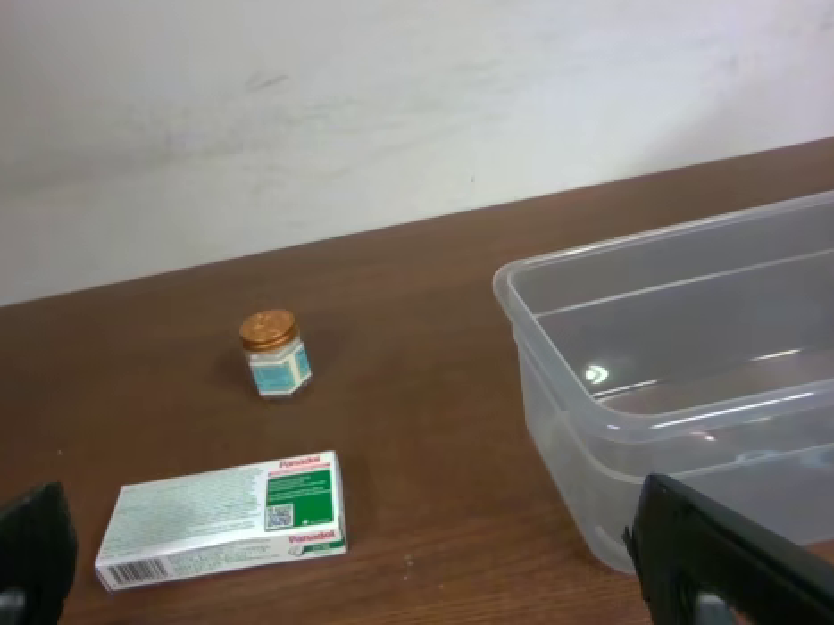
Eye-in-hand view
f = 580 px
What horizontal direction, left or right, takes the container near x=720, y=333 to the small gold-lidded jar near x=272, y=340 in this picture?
Left
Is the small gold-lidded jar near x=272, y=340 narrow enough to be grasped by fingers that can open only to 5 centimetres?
Yes
